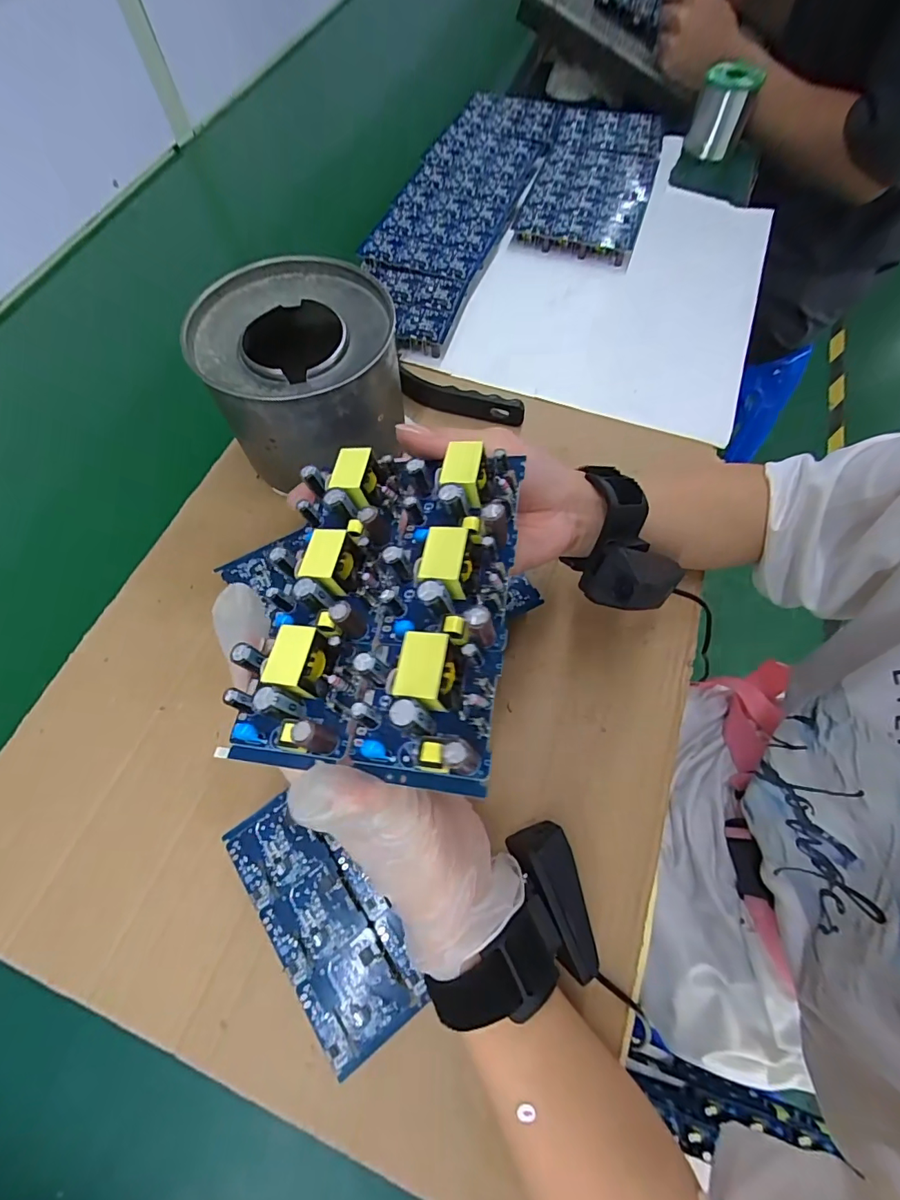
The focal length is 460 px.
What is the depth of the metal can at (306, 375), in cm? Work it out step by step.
Edges: (286, 256), (286, 494)
Actual size ~ 18.5 cm
Size in the image = 494 - 256 = 238 px
Depth = focal length * actual size / size in the image = 460 * 18.5 / 238 = 35.8 cm
